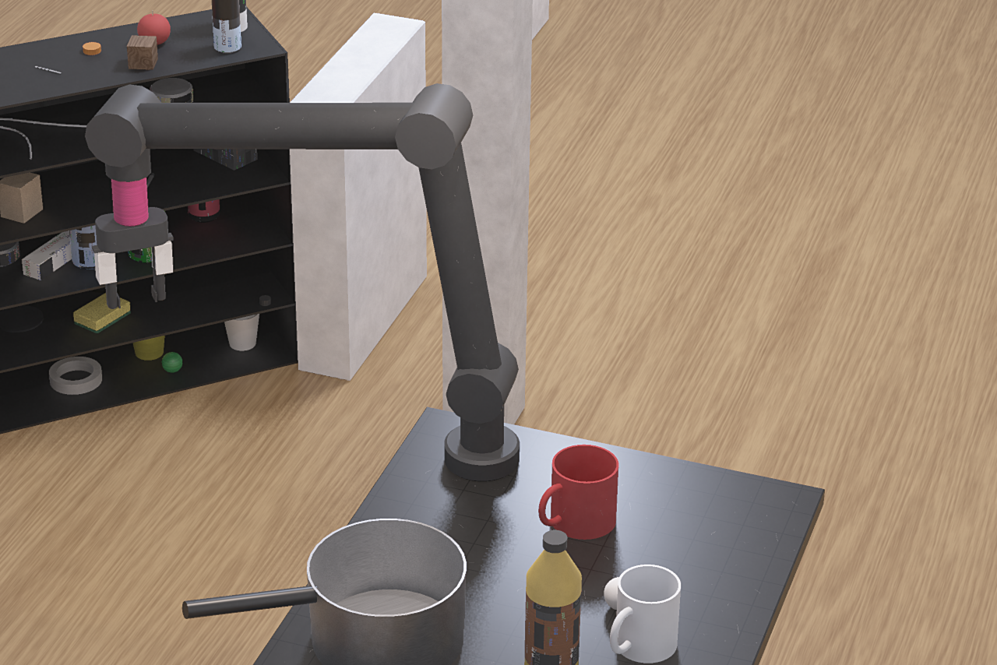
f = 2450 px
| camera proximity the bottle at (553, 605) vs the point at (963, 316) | the bottle at (553, 605) |
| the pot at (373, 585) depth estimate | 320 cm |
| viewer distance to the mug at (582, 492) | 326 cm |
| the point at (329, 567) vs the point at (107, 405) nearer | the point at (329, 567) |
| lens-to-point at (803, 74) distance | 634 cm |
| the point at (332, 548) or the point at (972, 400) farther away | the point at (972, 400) |
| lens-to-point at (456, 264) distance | 326 cm |
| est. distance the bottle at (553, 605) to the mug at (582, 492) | 30 cm |
